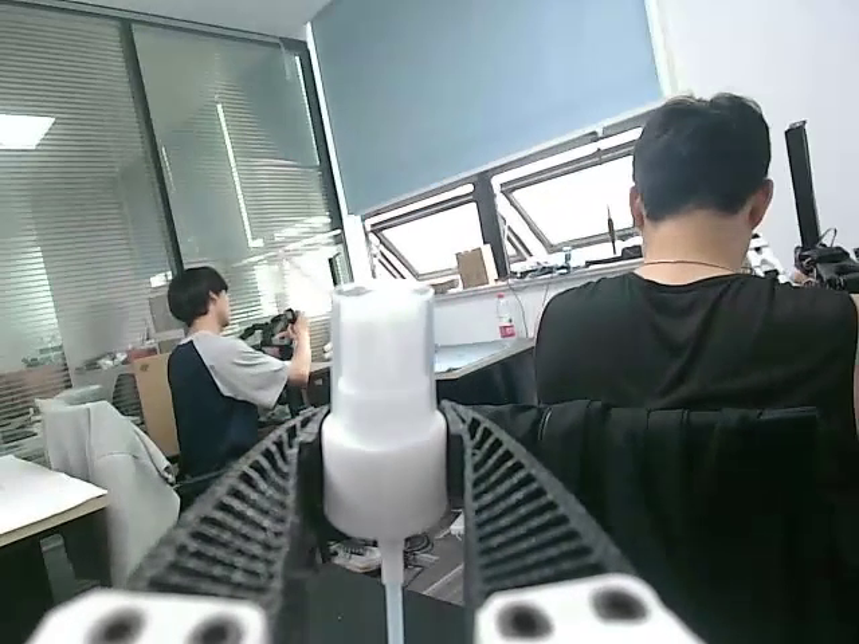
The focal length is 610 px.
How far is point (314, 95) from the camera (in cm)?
381.9
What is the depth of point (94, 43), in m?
3.097
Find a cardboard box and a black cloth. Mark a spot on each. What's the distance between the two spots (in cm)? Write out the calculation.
Cardboard box: pixel (475, 264), depth: about 300.5 cm
Black cloth: pixel (216, 423), depth: about 199.4 cm
Difference in the image plane: about 111.3 cm
Depth difference = 300.5 - 199.4 = 101.1 cm
Total distance = sqrt(difference in the image plane^2 + depth difference^2) = sqrt(111.3^2 + 101.1^2) = 150.4 cm
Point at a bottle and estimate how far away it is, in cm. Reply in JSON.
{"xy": [502, 309], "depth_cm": 265.2}
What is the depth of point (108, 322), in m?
2.992
